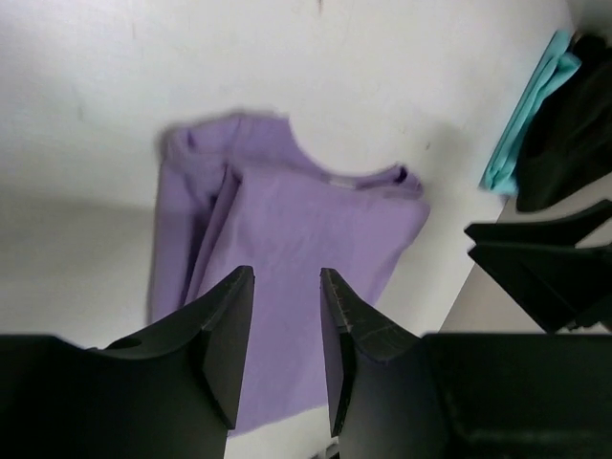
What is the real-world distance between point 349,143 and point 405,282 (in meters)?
0.273

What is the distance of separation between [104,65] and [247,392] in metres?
0.291

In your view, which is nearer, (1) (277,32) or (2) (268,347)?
(1) (277,32)

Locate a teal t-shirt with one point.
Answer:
[528,102]

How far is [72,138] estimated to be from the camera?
15.4 centimetres

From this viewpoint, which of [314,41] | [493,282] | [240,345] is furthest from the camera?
[493,282]

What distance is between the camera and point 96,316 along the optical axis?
20.0cm

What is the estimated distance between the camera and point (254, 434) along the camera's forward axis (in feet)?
1.315

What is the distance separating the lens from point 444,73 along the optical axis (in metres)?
0.330

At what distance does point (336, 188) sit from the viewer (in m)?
0.250

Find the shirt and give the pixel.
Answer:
(287, 239)

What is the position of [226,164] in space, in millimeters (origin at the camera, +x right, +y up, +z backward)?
(-39, 37, -202)

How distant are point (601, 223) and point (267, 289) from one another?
0.310 m

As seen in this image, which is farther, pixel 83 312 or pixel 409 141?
pixel 409 141

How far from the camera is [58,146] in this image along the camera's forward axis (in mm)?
152

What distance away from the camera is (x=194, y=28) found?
0.168 metres

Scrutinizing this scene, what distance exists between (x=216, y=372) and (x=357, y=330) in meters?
0.032

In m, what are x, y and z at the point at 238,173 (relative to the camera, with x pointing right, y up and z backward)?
(-0.032, 0.031, -0.198)

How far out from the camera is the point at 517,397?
0.031 m
